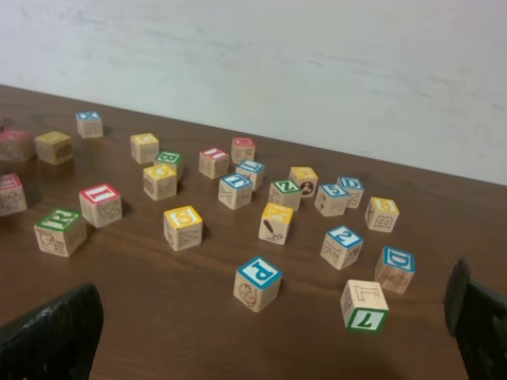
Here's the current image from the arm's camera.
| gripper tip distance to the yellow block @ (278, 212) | 28.1 cm |
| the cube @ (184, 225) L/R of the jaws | Left |
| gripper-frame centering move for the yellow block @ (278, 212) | Right by 0.6 cm, down by 10.9 cm |
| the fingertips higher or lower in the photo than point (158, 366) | Higher |
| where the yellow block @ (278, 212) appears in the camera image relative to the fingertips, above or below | Above |
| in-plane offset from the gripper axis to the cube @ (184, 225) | Left by 8.6 cm, down by 10.0 cm |
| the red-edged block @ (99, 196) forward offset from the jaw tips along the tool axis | 24.1 cm |
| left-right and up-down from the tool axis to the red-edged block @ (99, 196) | Left by 17.7 cm, down by 8.2 cm |
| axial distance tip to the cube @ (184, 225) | 21.6 cm |
